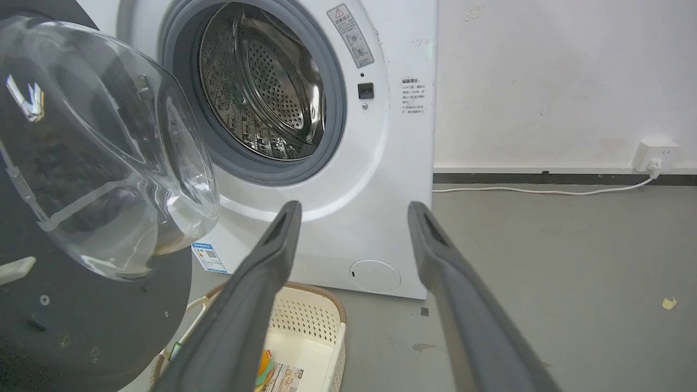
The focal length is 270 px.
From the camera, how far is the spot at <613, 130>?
~30.2 in
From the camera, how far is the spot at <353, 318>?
~23.9 in
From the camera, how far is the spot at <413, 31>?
~12.5 in
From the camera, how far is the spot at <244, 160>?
~21.8 in
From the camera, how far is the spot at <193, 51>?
~18.4 in
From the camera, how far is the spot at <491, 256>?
~27.4 in
